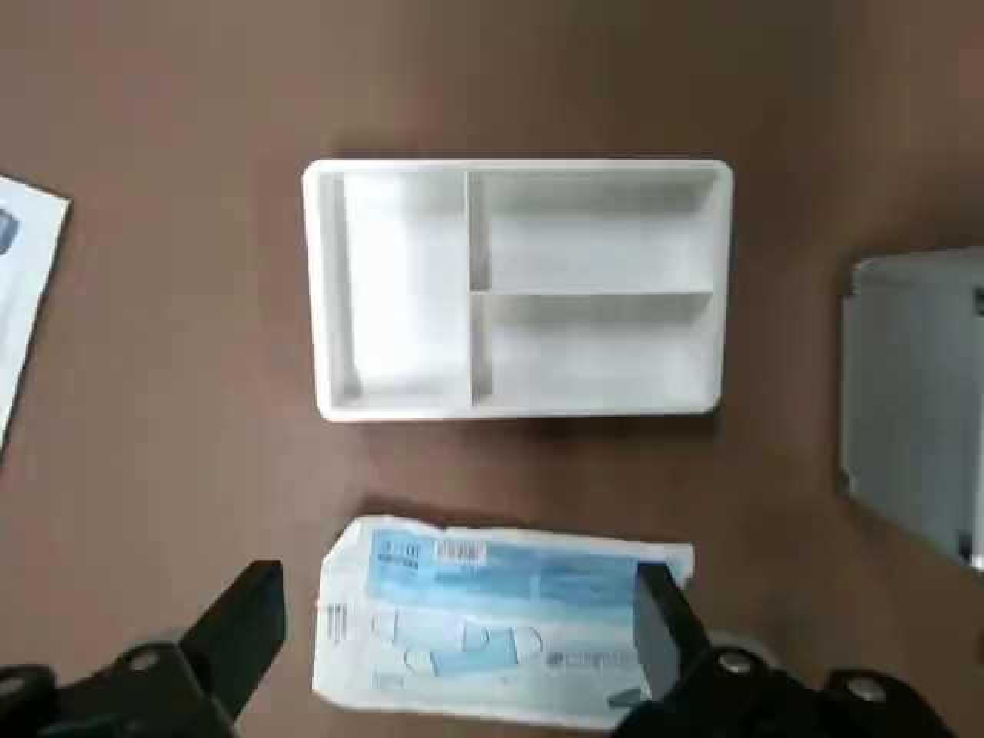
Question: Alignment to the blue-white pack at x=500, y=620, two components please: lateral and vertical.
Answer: Move 8 mm right and 138 mm down.

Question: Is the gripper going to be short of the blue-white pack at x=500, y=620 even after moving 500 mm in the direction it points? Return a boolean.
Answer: False

